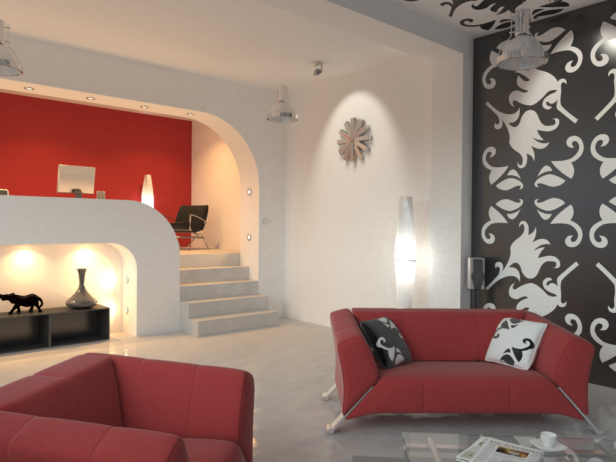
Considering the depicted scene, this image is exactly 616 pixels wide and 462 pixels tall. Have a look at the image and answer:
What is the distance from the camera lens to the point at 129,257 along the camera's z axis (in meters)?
6.91

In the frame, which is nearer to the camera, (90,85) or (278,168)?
(90,85)

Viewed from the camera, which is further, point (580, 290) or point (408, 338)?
point (580, 290)

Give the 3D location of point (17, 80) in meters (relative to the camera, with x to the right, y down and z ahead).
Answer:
(-3.20, -1.66, 5.88)

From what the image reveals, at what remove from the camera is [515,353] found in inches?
157

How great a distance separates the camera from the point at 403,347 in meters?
4.09

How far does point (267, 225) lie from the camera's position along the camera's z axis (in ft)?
26.8

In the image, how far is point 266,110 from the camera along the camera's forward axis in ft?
26.6

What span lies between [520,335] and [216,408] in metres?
2.49

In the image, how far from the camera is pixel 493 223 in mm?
5674

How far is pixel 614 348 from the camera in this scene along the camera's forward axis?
15.7 feet

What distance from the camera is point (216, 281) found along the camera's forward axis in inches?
309

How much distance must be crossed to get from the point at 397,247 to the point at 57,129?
629cm

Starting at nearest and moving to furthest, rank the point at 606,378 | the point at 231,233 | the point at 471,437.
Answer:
the point at 471,437 → the point at 606,378 → the point at 231,233

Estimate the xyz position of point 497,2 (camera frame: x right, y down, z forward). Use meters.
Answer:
(1.74, -2.10, 4.90)

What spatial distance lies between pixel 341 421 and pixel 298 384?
970mm

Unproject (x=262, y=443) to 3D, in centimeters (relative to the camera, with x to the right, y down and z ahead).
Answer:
(-30, 139, 351)

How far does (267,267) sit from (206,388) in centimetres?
546

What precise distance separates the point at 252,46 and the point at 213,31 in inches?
23.6

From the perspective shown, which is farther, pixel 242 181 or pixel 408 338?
pixel 242 181

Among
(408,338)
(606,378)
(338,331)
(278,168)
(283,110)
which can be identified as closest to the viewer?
(338,331)

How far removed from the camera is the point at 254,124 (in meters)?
7.97

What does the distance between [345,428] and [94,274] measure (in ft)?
14.5
